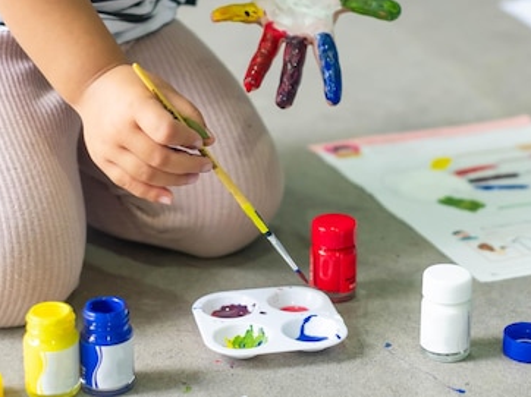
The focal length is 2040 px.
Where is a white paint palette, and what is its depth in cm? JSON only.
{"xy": [267, 321], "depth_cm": 123.6}
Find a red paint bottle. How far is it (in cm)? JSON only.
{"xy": [333, 255], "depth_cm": 127.5}
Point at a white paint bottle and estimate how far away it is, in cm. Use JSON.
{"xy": [446, 312], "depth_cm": 119.6}
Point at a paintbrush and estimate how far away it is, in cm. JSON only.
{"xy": [222, 175], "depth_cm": 121.6}
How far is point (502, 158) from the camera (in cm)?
153.4
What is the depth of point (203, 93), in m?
1.376
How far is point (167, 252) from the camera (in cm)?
137.0
